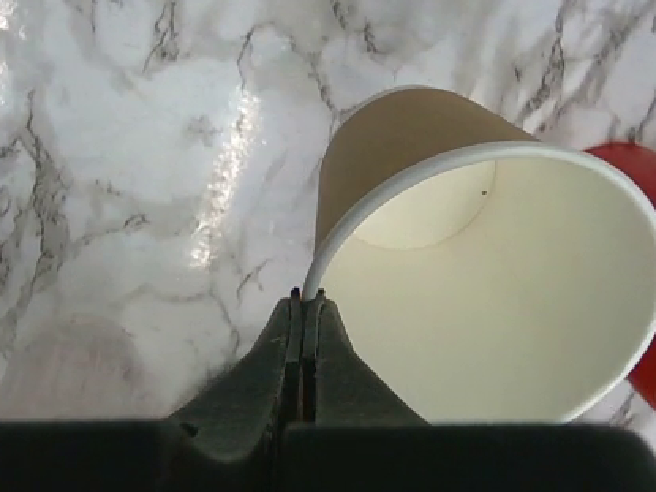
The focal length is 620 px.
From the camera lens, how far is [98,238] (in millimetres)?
327

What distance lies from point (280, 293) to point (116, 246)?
95 mm

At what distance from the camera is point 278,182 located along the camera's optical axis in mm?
332

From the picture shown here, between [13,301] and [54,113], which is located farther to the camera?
[13,301]

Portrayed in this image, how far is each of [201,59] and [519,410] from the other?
0.710 feet

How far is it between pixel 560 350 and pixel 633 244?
39 mm

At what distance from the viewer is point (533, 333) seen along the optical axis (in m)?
0.18

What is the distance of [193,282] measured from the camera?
34.9 centimetres

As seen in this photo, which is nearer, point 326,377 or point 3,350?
point 326,377

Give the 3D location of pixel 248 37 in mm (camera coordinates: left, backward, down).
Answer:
(38, -296, -100)

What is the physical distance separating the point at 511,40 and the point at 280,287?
184mm

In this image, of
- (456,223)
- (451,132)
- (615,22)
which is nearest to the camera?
(451,132)

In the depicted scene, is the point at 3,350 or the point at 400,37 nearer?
the point at 400,37

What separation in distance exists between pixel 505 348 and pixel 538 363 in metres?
0.01

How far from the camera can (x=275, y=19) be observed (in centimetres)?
29.5

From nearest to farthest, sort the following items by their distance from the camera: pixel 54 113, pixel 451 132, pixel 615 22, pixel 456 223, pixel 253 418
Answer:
1. pixel 253 418
2. pixel 451 132
3. pixel 456 223
4. pixel 54 113
5. pixel 615 22

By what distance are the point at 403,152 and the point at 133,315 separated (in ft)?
0.82

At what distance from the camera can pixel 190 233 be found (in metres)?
0.34

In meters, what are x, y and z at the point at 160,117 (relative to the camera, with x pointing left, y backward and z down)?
(0.083, -0.305, -0.063)

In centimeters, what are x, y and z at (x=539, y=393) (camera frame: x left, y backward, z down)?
(-5.8, -17.1, 4.0)

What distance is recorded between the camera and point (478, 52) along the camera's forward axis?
32.0cm

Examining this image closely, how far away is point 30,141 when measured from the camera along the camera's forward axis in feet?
0.98

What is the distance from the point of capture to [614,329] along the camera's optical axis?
6.37 inches
